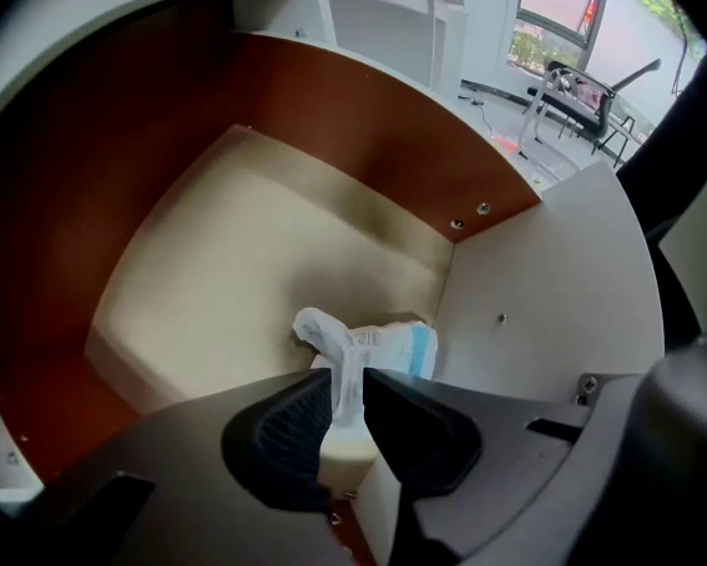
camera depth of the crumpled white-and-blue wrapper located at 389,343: 136mm
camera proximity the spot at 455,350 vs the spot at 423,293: the spot at 455,350
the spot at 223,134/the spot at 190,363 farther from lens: the spot at 223,134
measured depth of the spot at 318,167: 161mm
